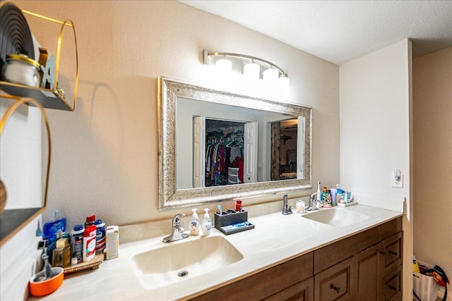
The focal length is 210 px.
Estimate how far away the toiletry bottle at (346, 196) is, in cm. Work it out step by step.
Opposite edges: (346, 187), (346, 203)
True size: about 14.6 cm
Size in pixels = 203 - 187 = 16 px
Distance = focal length * true size / size in pixels = 210 * 14.6 / 16 = 191.6 cm
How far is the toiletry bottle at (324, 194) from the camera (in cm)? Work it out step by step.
Opposite edges: (324, 186), (325, 202)
True size: about 14.7 cm
Size in pixels = sqrt((325 - 324)^2 + (202 - 186)^2) = 16 px
Distance = focal length * true size / size in pixels = 210 * 14.7 / 16 = 192.9 cm
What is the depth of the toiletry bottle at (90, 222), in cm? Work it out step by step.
Opposite edges: (94, 214), (85, 228)
True size: about 7.8 cm
Size in pixels = sqrt((94 - 85)^2 + (228 - 214)^2) = 17 px
Distance = focal length * true size / size in pixels = 210 * 7.8 / 17 = 96.4 cm
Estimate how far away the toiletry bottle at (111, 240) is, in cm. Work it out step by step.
Opposite edges: (112, 225), (111, 259)
True size: about 16.0 cm
Size in pixels = sqrt((112 - 111)^2 + (259 - 225)^2) = 34 px
Distance = focal length * true size / size in pixels = 210 * 16.0 / 34 = 98.8 cm
